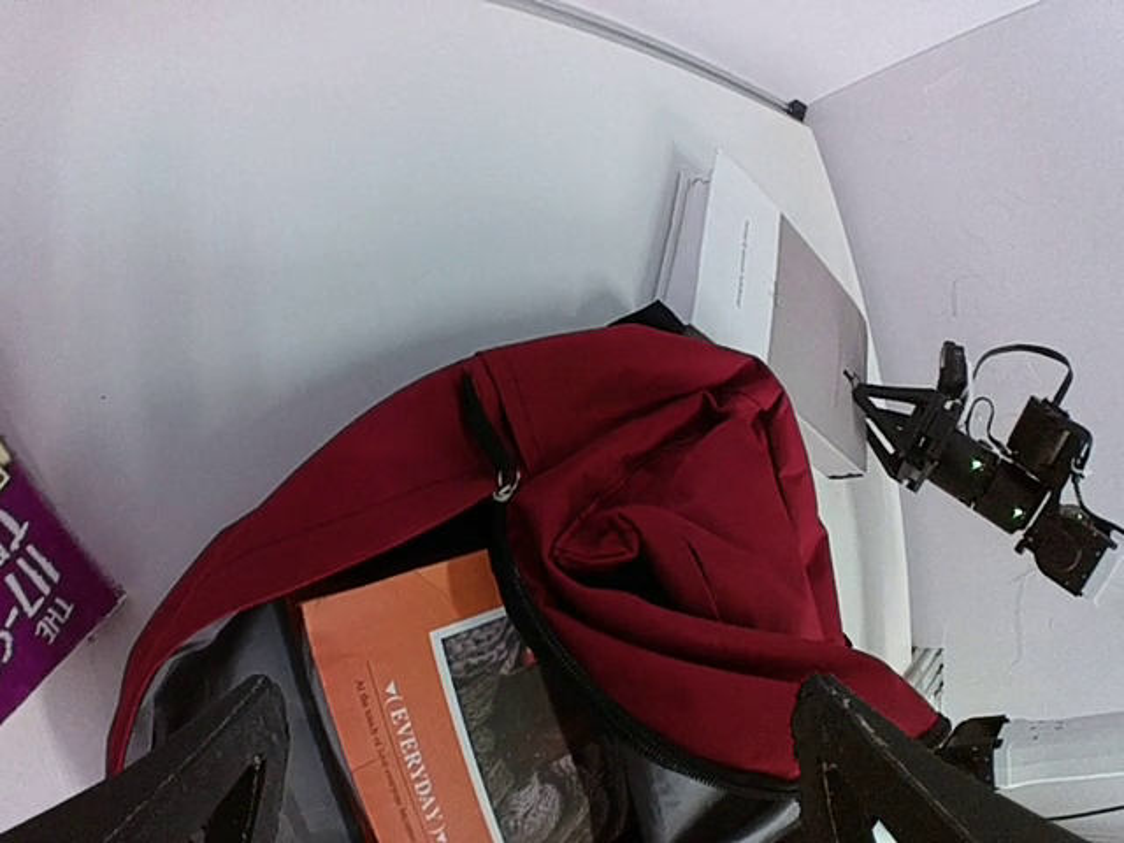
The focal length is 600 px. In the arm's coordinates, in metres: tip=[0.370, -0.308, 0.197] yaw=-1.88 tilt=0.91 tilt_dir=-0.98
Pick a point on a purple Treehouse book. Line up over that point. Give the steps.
Purple Treehouse book: at (57, 596)
Where the gripper would land: (308, 616)
Offset right in the picture ≈ -0.098 m
Offset up in the picture ≈ -0.001 m
Picture right, in the arm's axes = (cos(yaw), sin(yaw)) = (cos(-1.88), sin(-1.88)) = (-0.304, -0.953)
Picture up, in the arm's axes = (-sin(yaw), cos(yaw)) = (0.953, -0.304)
Move = offset right · picture right + offset up · picture up = -0.098 · (-0.304, -0.953) + (-0.001) · (0.953, -0.304) = (0.029, 0.094) m
New position = tip + move = (0.370, -0.308) + (0.029, 0.094) = (0.399, -0.214) m
Length of the move = √(0.029² + 0.094²) = 0.098 m
Lined up before moving (within 0.02 m)? 0.098 ≥ 0.02, so no
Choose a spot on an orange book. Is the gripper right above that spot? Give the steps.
Orange book: at (466, 750)
Where the gripper would land: (308, 616)
Offset right in the picture ≈ 0.068 m
Offset up in the picture ≈ -0.063 m
Picture right, in the arm's axes = (cos(yaw), sin(yaw)) = (cos(-1.88), sin(-1.88)) = (-0.304, -0.953)
Picture up, in the arm's axes = (-sin(yaw), cos(yaw)) = (0.953, -0.304)
Move = offset right · picture right + offset up · picture up = 0.068 · (-0.304, -0.953) + (-0.063) · (0.953, -0.304) = (-0.081, -0.046) m
New position = tip + move = (0.370, -0.308) + (-0.081, -0.046) = (0.289, -0.354) m
Length of the move = √((-0.081)² + (-0.046)²) = 0.093 m
Lined up (within 0.02 m)? 0.093 ≥ 0.02, so no
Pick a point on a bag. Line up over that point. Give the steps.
Bag: at (629, 461)
Where the gripper would land: (308, 616)
Offset right in the picture ≈ 0.148 m
Offset up in the picture ≈ 0.070 m
Picture right, in the arm's axes = (cos(yaw), sin(yaw)) = (cos(-1.88), sin(-1.88)) = (-0.304, -0.953)
Picture up, in the arm's axes = (-sin(yaw), cos(yaw)) = (0.953, -0.304)
Move = offset right · picture right + offset up · picture up = 0.148 · (-0.304, -0.953) + 0.070 · (0.953, -0.304) = (0.022, -0.162) m
New position = tip + move = (0.370, -0.308) + (0.022, -0.162) = (0.392, -0.470) m
Length of the move = √(0.022² + (-0.162)²) = 0.163 m
Lined up before moving (within 0.02 m)? 0.163 ≥ 0.02, so no
